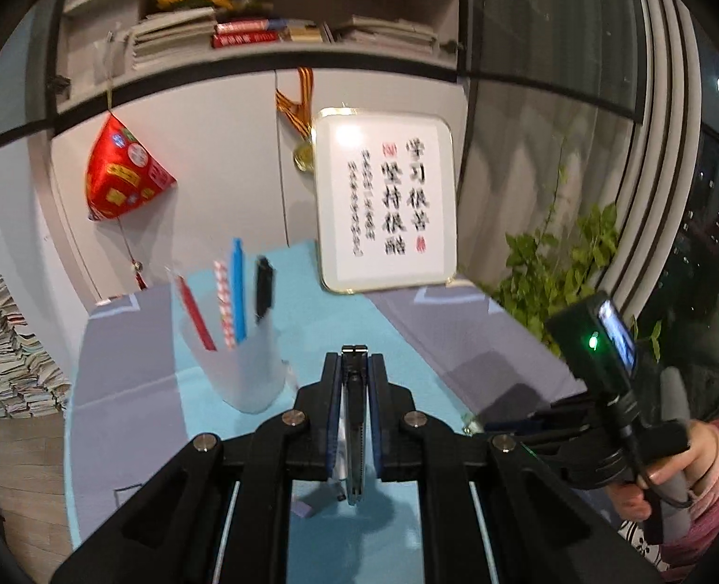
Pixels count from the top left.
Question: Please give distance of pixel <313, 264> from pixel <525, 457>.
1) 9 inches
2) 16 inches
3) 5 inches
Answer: 2) 16 inches

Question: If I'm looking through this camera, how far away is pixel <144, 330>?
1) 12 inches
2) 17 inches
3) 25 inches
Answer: 1) 12 inches

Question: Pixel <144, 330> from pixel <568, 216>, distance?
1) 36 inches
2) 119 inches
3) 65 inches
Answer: 1) 36 inches

